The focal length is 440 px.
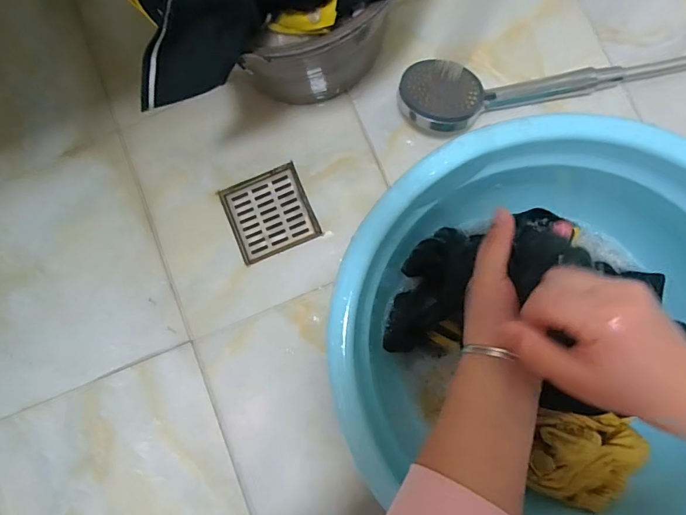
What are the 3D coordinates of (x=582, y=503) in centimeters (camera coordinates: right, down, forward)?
(22.8, 23.4, 42.1)

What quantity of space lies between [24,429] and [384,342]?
21.03 inches

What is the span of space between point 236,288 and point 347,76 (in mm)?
296

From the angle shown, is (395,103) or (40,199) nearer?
(395,103)

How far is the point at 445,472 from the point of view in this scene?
279 millimetres

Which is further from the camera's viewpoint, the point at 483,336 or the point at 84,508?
the point at 84,508

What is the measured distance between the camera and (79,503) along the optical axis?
58.4cm

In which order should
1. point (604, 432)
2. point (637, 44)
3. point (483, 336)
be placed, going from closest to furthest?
point (483, 336) → point (604, 432) → point (637, 44)

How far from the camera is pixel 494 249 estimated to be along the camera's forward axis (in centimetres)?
33.0

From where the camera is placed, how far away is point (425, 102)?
0.492 m

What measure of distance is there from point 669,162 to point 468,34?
299mm

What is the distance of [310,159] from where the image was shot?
0.563m

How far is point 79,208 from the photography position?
60.1 cm

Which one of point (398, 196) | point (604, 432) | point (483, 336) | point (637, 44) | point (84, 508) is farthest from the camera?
point (84, 508)

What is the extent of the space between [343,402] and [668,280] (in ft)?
1.159

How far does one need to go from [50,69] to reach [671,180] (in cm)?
76.5

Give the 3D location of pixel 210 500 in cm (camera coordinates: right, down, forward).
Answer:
(-16.4, 30.0, 54.6)

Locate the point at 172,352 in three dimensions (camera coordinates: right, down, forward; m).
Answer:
(-0.218, 0.122, 0.566)

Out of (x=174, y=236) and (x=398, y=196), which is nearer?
(x=398, y=196)

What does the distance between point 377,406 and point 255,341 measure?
211mm

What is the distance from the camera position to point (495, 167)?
40.7cm

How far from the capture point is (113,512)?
572 millimetres

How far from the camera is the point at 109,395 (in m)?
0.579
